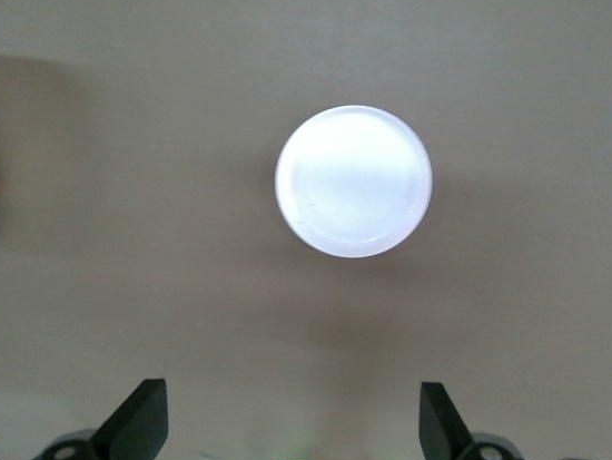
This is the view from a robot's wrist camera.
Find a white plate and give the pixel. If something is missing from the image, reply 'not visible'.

(354,182)

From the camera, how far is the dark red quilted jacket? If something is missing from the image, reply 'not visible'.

not visible

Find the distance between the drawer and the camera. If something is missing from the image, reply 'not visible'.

not visible

